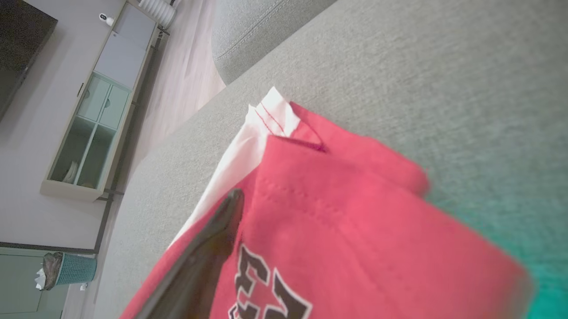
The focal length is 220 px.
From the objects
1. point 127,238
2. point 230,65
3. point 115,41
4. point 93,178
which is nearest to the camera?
point 127,238

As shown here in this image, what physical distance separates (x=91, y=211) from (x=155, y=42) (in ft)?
6.859

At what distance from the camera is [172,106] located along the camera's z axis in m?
1.566

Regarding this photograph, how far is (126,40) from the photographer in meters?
2.045

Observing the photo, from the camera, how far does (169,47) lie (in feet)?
7.421

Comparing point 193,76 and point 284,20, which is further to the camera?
point 193,76

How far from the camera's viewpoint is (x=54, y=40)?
187.5cm

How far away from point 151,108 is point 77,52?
1.020m

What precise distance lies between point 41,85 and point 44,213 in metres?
1.099

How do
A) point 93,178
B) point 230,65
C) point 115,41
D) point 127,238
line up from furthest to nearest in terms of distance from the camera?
point 115,41 > point 93,178 > point 230,65 > point 127,238

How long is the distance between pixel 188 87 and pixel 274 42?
1.354 metres

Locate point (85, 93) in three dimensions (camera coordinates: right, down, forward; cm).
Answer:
(-161.3, -68.1, 171.3)

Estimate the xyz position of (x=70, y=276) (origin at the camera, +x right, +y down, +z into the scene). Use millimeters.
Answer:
(-1634, 756, 1590)

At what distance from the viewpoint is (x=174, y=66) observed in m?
1.854

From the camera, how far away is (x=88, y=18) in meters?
2.137

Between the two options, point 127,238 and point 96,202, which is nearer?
point 127,238

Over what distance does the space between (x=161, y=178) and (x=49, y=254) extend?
2164 mm

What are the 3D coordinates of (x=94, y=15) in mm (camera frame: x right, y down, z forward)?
(-2019, -1728, 2194)

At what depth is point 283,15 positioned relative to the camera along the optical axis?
297mm

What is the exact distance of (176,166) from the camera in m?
0.226

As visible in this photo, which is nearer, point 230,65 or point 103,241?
point 230,65

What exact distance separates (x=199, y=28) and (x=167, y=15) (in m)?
1.321

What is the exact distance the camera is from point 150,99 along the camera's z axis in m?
2.115
